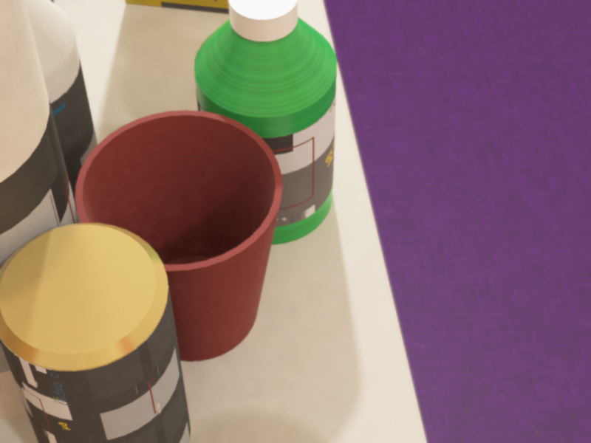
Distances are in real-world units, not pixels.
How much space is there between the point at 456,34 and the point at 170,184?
1.317m

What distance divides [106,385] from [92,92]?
271 millimetres

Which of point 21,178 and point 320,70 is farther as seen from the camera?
point 320,70

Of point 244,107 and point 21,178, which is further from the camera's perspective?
point 244,107

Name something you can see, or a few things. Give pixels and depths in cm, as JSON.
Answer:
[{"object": "bottle", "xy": [277, 100], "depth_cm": 52.4}]

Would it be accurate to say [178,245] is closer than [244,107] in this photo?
No

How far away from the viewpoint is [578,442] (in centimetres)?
139.2

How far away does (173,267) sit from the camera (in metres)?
0.479

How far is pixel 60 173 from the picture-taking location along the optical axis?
470mm

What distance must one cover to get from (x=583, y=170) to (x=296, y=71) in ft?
3.899

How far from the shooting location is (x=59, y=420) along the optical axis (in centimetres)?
45.6

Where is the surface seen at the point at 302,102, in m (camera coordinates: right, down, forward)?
(0.003, -0.053, 0.528)

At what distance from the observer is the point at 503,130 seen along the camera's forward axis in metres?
1.690

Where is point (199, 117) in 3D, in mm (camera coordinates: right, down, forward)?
(-43, -47, 530)

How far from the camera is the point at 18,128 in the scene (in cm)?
42.0

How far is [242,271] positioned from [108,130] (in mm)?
184

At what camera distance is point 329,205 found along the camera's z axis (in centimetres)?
61.3

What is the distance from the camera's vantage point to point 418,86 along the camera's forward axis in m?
1.744
